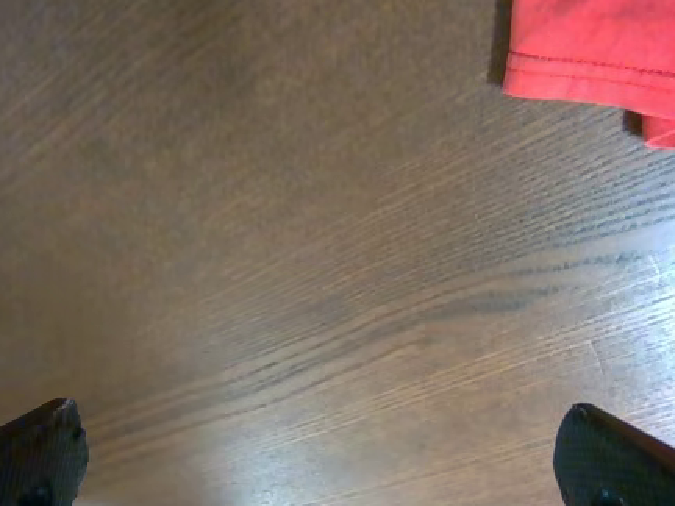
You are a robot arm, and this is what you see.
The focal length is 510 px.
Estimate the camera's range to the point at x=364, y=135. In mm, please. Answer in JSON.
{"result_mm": 222}
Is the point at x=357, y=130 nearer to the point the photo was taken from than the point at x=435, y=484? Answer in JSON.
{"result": true}
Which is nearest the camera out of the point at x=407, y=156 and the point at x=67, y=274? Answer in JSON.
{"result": "point at x=407, y=156"}
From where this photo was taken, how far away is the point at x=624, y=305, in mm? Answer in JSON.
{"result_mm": 225}
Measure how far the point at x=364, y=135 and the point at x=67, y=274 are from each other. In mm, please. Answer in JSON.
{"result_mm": 186}
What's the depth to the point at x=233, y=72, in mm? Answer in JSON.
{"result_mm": 223}
